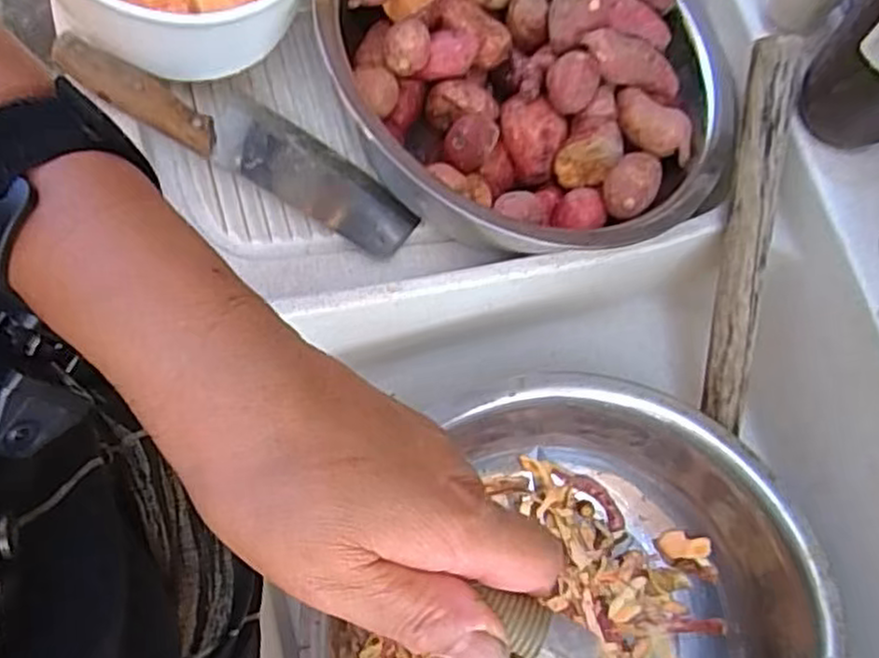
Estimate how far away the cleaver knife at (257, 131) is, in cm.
55.9
